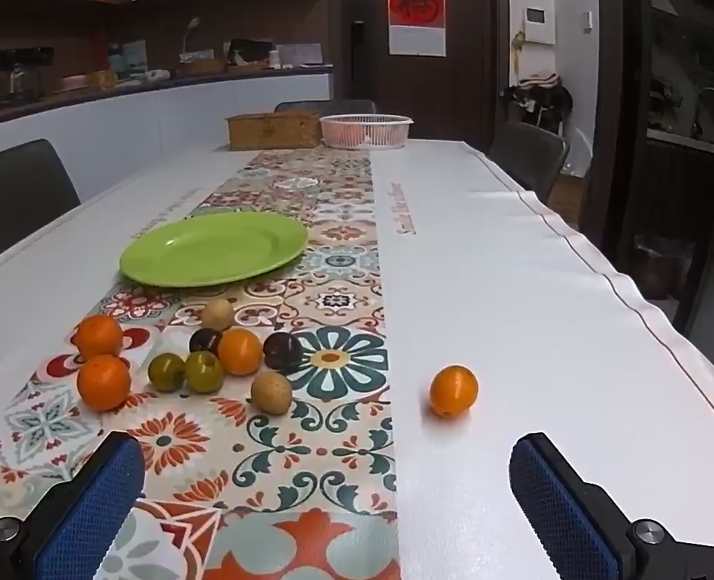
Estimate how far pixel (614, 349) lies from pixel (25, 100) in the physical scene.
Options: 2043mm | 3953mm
2043mm
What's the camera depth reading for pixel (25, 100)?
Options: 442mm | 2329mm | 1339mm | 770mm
1339mm
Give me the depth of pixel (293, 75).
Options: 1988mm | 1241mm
1988mm
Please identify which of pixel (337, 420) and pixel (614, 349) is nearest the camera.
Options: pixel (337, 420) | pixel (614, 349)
pixel (337, 420)
